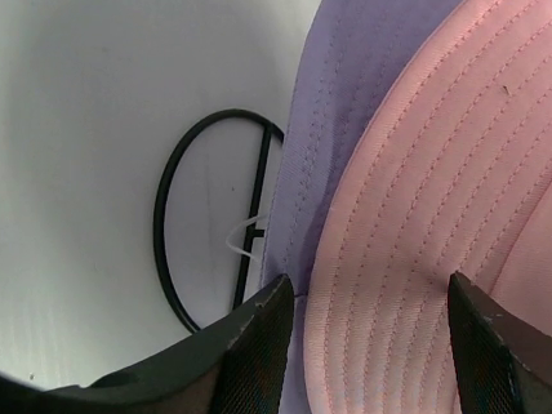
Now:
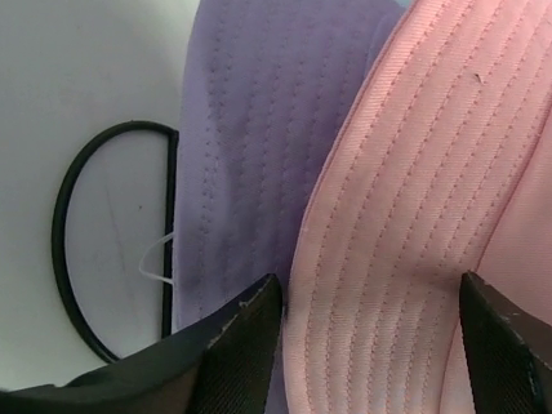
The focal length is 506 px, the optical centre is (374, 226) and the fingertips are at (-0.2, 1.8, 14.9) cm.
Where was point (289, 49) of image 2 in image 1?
[398, 54]
